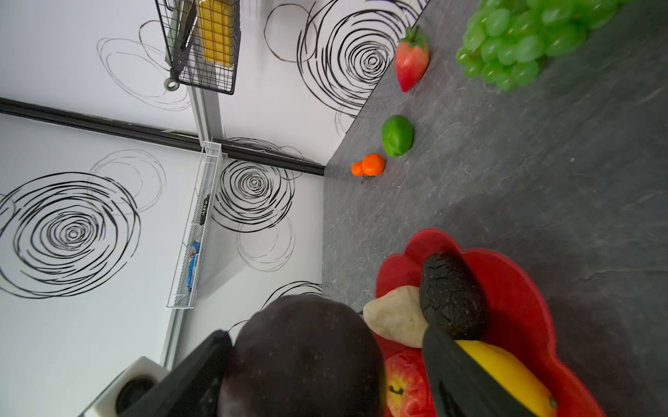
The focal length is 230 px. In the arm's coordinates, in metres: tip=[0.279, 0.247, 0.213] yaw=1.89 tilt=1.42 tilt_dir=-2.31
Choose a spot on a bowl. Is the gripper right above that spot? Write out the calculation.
Bowl: at (513, 288)
Spot straight below the gripper: (323, 340)
Offset right in the picture ~ -0.029 m, after correcting for the viewing angle (in raw pixels, the point is right of the landing spot)
Offset up in the picture ~ 0.037 m
Picture right, in the arm's axes = (cos(yaw), sin(yaw)) = (cos(1.89), sin(1.89)) = (-0.314, 0.949)
Picture up, in the arm's axes = (-sin(yaw), cos(yaw)) = (-0.949, -0.314)
Move = offset right * picture right + offset up * picture up = -0.029 * (-0.314, 0.949) + 0.037 * (-0.949, -0.314) = (-0.026, -0.039) m
Goal = tip + move = (0.279, 0.247) + (-0.026, -0.039) = (0.253, 0.208) m
Distance to move = sqrt((-0.026)**2 + (-0.039)**2) = 0.047 m
Lined up (within 0.02 m)? 0.047 >= 0.02, so no
